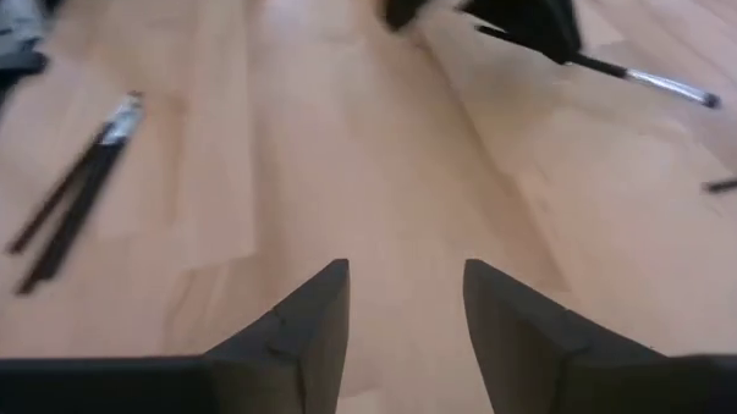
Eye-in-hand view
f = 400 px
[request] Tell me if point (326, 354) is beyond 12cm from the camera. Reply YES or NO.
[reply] NO.
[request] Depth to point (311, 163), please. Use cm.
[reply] 24
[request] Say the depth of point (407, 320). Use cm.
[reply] 18
